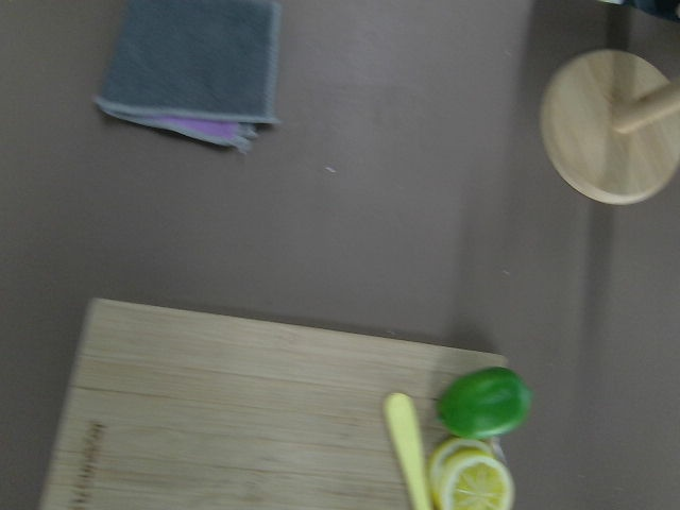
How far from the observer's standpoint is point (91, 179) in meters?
0.38

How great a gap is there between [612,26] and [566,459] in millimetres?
413

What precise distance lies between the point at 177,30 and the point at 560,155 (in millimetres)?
350

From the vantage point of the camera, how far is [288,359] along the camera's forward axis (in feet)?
1.24

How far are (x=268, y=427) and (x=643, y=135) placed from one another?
0.43 metres

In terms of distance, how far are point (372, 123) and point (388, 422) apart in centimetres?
24.9

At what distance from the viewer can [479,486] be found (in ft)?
1.24

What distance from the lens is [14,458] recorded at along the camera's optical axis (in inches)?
13.89

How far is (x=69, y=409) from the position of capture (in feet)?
1.14

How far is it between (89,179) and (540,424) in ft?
1.39

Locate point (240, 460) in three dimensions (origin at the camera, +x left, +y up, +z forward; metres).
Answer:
(0.075, -0.154, 0.365)

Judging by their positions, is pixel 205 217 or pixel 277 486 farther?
pixel 205 217

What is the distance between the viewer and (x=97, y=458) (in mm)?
348

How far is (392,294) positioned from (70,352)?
0.831 ft

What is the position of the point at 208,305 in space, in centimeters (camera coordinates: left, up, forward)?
(10.5, -4.1, 38.8)

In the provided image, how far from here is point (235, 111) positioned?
1.307 feet

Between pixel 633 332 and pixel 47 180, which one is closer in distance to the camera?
pixel 47 180

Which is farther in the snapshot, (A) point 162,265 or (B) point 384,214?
(B) point 384,214

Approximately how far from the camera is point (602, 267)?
1.482ft

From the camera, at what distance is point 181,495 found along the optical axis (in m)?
0.35

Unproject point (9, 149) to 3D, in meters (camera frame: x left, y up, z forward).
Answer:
(0.254, 0.080, 0.374)
